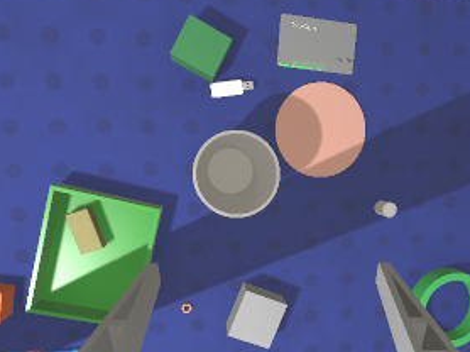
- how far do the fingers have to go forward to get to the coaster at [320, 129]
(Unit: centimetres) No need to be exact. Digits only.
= 36
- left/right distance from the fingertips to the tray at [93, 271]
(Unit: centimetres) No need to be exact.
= left: 19
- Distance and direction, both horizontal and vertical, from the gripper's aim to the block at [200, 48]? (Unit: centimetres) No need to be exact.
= left: 7, then up: 1
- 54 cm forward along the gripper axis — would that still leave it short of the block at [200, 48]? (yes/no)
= no
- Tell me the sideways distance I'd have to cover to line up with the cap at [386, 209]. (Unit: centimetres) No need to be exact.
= right: 13
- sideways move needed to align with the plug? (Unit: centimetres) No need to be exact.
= left: 4
